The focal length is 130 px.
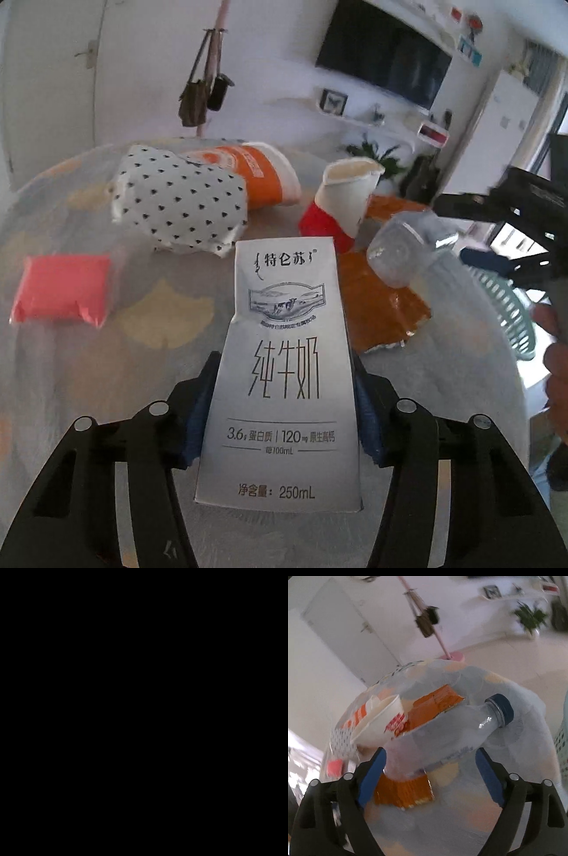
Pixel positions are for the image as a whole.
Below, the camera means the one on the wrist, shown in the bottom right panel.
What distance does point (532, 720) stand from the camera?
0.137 metres

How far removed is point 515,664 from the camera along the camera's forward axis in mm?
1021

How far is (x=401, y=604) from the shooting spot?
1.093 m

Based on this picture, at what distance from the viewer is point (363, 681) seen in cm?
210.7

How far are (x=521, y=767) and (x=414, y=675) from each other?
11.01 inches

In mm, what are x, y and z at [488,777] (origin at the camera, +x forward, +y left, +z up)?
(81, -43, -45)

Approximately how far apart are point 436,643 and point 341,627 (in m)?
1.387

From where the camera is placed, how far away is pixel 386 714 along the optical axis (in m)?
0.164

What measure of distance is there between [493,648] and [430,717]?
1.553 metres

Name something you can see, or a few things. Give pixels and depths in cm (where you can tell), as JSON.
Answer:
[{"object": "orange wrapper", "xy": [432, 703], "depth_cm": 22.2}, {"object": "clear bottle", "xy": [454, 731]}]

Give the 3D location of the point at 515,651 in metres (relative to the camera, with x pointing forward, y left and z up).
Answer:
(1.096, -0.961, 0.708)

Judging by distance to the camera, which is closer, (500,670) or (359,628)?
(500,670)

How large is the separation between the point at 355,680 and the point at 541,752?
7.815 feet

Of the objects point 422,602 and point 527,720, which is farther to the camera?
point 422,602

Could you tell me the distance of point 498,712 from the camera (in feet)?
0.443

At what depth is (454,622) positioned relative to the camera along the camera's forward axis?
1.277 m

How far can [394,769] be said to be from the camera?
0.448ft

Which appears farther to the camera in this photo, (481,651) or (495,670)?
(481,651)
